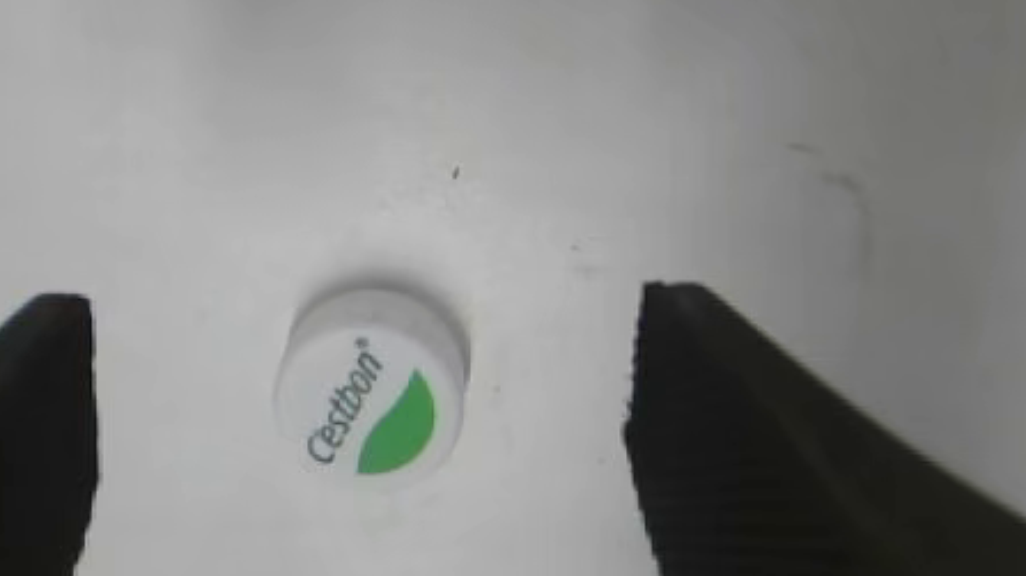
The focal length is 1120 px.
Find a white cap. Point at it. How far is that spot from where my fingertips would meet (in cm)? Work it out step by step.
Where the fingertips would meet: at (366, 373), depth: about 12.1 cm
White cap: at (375, 372), depth: about 18.5 cm
Forward = object depth - fingertip depth = 18.5 - 12.1 = 6.4 cm
Right of the fingertips: about 0.1 cm
Down from the fingertips: about 1.3 cm
Straight-line distance = sqrt(forward^2 + right^2 + down^2) = sqrt(6.4^2 + 0.1^2 + 1.3^2) = 6.5 cm
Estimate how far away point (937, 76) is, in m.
0.168
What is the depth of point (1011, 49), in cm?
16.6
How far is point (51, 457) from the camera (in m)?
0.105
